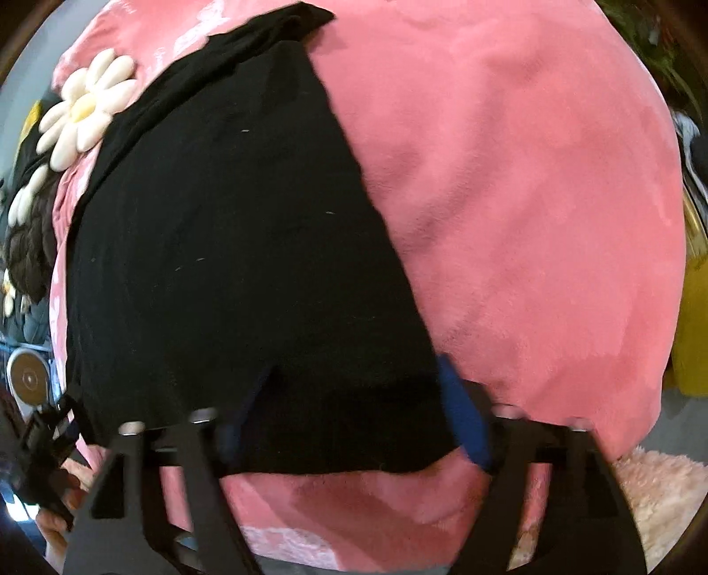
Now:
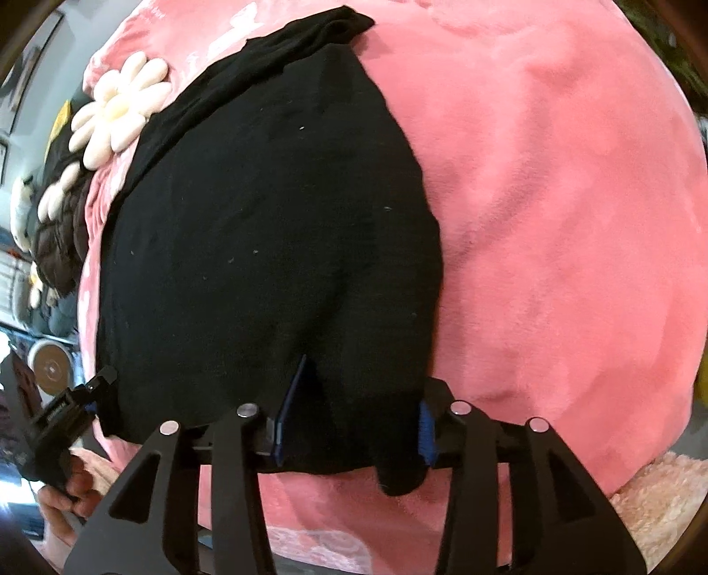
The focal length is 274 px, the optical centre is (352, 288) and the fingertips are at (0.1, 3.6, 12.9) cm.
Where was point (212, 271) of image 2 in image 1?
[163, 279]
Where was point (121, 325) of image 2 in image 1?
[86, 334]
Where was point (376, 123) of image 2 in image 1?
[317, 123]
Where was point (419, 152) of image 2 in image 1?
[359, 151]
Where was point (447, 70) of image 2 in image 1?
[398, 63]
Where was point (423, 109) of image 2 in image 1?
[369, 107]
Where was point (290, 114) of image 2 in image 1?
[235, 116]
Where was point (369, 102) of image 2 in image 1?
[312, 102]
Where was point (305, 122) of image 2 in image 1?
[249, 125]
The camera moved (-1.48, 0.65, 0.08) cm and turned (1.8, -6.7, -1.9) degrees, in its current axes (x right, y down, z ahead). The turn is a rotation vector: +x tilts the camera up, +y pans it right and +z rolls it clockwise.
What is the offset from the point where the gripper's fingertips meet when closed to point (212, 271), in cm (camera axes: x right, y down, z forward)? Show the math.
Match in image 1: (163, 279)
Lens distortion: large, but it has little effect on this depth
Corrected for the turn = (163, 279) rotated by (-1.8, 6.7, 1.9) degrees = (207, 283)
Disparity in y = 283 - 271 = 12 px
Pixels from centre = 283 - 288 = -5 px
Depth = (focal length * move down - pixels from centre * move ahead) / disparity = (274 * 0.65 - (-5) * 0.08) / 12 = (178.1 - (-0.4)) / 12 = 178.5 / 12 = 14.9 cm
Right of the camera ≈ -8.5 cm
Down from the camera ≈ -1.0 cm
Offset = (right, down, depth) - fingertips = (-8.5, -1.0, 14.9) - (0.1, 3.6, 12.9) = (-8.6, -4.6, 2.0) cm
Is that point where the fingertips would close? no
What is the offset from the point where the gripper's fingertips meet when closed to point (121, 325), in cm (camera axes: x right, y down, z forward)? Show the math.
Match in image 1: (86, 334)
Lens distortion: too large to triangulate
Depth by eye ≈ 18.7 cm
Right of the camera ≈ -21.7 cm
Down from the camera ≈ 3.5 cm
Offset = (right, down, depth) - fingertips = (-21.7, 3.5, 18.7) - (0.1, 3.6, 12.9) = (-21.8, -0.1, 5.8) cm
Is that point where the fingertips would close? no
